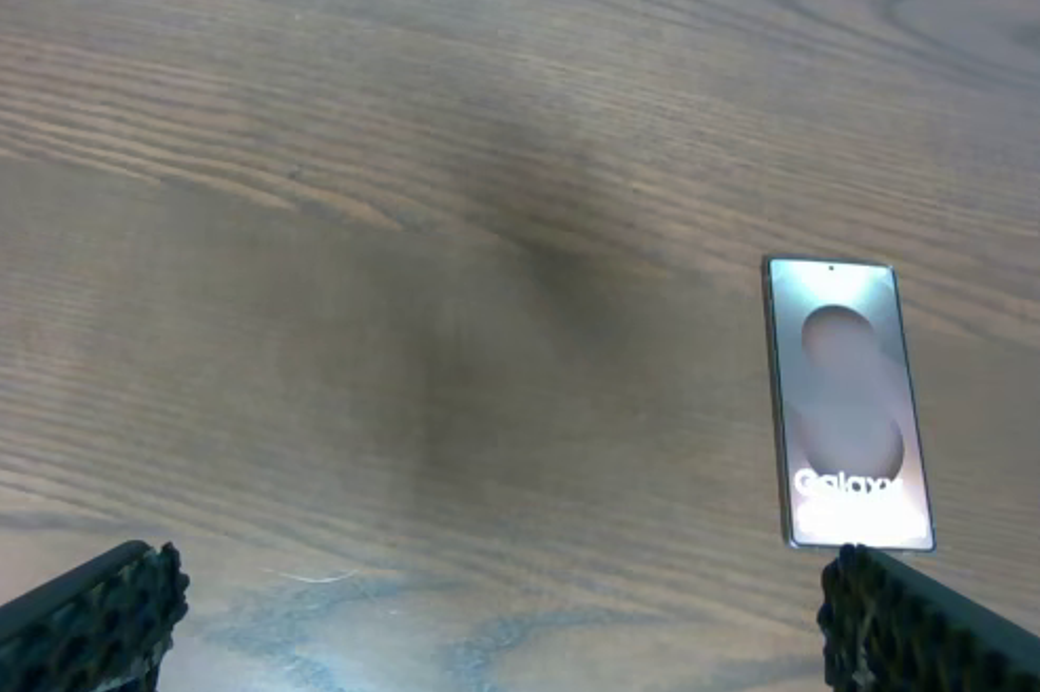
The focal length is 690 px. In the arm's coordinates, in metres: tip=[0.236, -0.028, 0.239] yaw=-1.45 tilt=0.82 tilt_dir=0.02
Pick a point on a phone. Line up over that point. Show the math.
Phone: pixel (846, 429)
Where the gripper would land: (444, 597)
Error right in the picture: about 0.216 m
Error up in the picture: about 0.087 m
Picture right, in the arm's axes = (cos(yaw), sin(yaw)) = (cos(-1.45), sin(-1.45)) = (0.121, -0.993)
Picture up, in the arm's axes = (-sin(yaw), cos(yaw)) = (0.993, 0.121)
Move = error right * picture right + error up * picture up = 0.216 * (0.121, -0.993) + 0.087 * (0.993, 0.121) = (0.113, -0.204) m
Goal = tip + move = (0.236, -0.028) + (0.113, -0.204) = (0.349, -0.232) m
Length of the move = sqrt(0.113^2 + (-0.204)^2) = 0.233 m
Lined up to begin with (within 0.02 m)? 0.233 >= 0.02, so no
